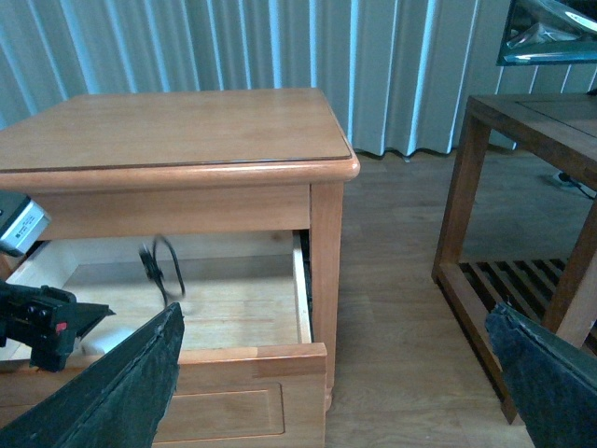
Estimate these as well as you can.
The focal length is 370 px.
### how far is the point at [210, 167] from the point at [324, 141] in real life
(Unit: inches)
approx. 5.7 inches

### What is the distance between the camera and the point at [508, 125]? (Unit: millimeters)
approx. 622 millimeters

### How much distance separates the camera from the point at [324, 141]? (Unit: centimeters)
approx. 45.5 centimeters

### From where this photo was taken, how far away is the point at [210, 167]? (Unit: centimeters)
approx. 39.9 centimeters

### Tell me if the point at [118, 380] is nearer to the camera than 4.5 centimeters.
no

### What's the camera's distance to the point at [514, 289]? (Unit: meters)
approx. 0.849 meters

